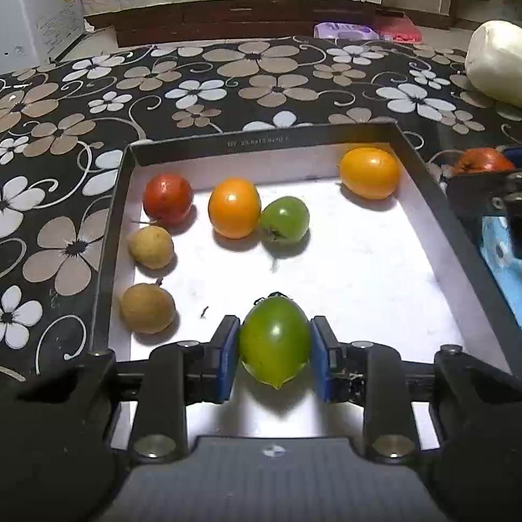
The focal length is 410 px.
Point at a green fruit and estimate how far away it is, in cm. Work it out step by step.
Location: (274, 332)
Edge pixels: (250, 373), (300, 308)
Size in pixels = √((300 - 250)² + (373 - 308)²) = 82 px
True size ≈ 3.1 cm
Depth = focal length × true size / size in pixels = 410 × 3.1 / 82 = 15.5 cm
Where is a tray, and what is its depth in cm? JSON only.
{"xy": [394, 274], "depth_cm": 21.9}
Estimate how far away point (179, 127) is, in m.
0.33
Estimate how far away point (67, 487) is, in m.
0.04
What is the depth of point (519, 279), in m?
0.21
